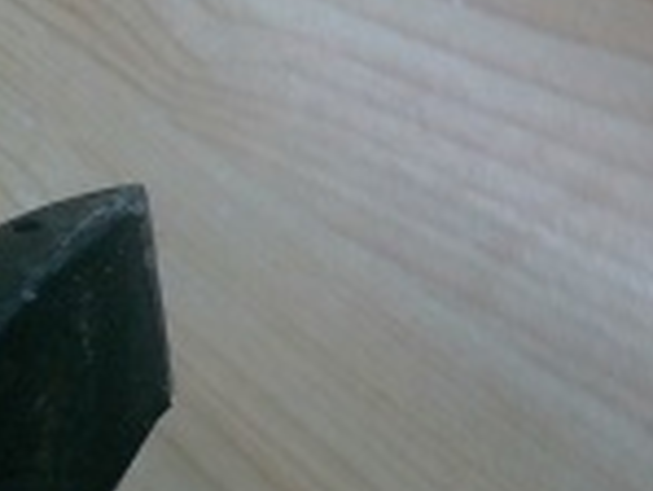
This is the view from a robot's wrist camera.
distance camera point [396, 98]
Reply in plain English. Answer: In camera coordinates, point [396, 98] has a depth of 0.146 m.
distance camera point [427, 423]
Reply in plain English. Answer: In camera coordinates, point [427, 423] has a depth of 0.128 m.
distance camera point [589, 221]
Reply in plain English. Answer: In camera coordinates, point [589, 221] has a depth of 0.131 m.
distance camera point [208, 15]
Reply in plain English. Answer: In camera coordinates, point [208, 15] has a depth of 0.162 m.
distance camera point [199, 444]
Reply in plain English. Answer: In camera coordinates, point [199, 444] has a depth of 0.136 m.
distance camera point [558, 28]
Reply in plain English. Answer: In camera coordinates, point [558, 28] has a depth of 0.142 m.
